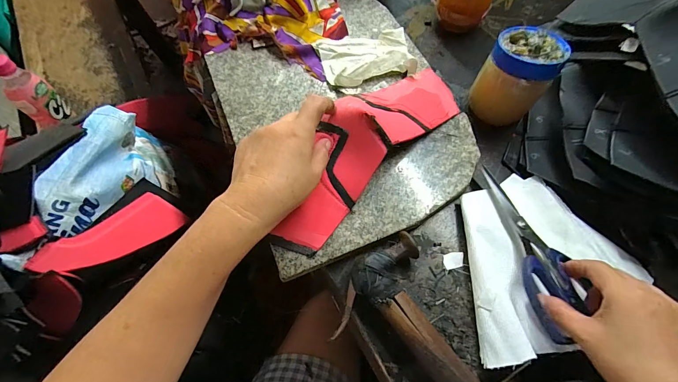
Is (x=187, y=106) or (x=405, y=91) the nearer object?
(x=405, y=91)

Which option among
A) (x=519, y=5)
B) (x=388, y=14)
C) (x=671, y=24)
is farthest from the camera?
(x=519, y=5)

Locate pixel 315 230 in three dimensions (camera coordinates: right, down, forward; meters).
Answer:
(-0.023, 0.039, 0.320)

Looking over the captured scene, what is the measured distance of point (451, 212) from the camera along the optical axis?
1.194 feet

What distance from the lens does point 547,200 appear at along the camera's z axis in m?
0.36

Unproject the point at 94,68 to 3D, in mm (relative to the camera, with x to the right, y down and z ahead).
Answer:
(-574, -288, 763)

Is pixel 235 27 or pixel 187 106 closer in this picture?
pixel 235 27

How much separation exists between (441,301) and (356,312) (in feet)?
0.28

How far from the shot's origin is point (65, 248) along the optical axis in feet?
1.28

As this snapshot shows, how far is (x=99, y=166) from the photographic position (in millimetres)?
446

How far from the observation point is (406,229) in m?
0.33

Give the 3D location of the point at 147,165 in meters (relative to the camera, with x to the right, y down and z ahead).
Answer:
(-0.296, -0.040, 0.503)

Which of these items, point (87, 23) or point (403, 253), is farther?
point (87, 23)

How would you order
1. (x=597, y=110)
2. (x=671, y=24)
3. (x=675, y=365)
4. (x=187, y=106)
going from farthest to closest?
(x=187, y=106)
(x=597, y=110)
(x=671, y=24)
(x=675, y=365)

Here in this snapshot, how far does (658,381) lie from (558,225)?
0.16 m

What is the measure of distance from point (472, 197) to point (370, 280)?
5.82 inches

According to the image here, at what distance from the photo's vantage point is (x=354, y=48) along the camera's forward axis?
16.94 inches

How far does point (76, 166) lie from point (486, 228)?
506 mm

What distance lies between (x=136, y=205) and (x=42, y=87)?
0.29 m

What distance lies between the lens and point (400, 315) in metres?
0.28

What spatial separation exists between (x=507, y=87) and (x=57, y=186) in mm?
550

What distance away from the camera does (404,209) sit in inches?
13.41

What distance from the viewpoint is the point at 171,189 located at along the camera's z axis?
1.783ft
